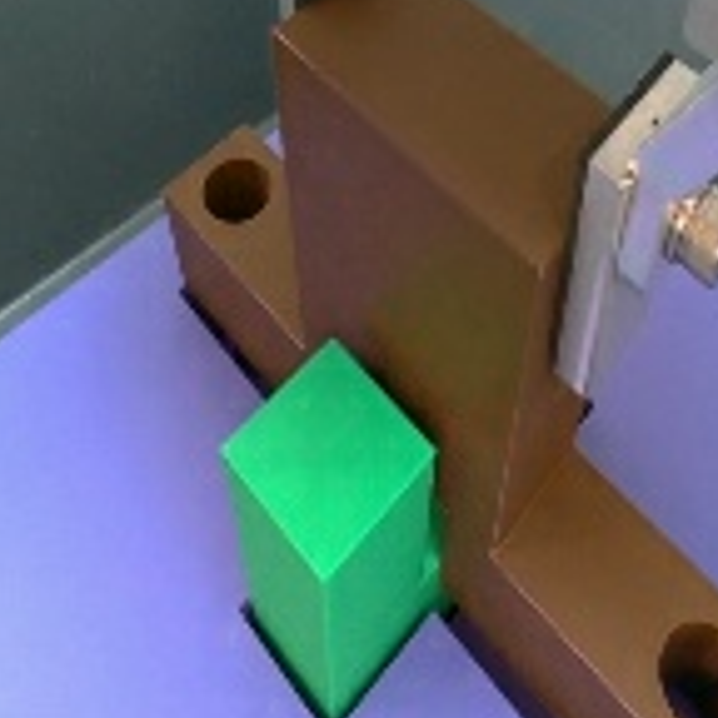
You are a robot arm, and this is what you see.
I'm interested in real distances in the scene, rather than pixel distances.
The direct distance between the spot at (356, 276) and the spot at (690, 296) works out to 137mm.
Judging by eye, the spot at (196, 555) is 200mm from the camera.
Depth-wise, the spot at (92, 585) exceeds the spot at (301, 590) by 43mm.
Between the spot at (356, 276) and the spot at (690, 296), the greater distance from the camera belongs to the spot at (690, 296).
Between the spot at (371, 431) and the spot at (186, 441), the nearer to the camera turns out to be the spot at (371, 431).
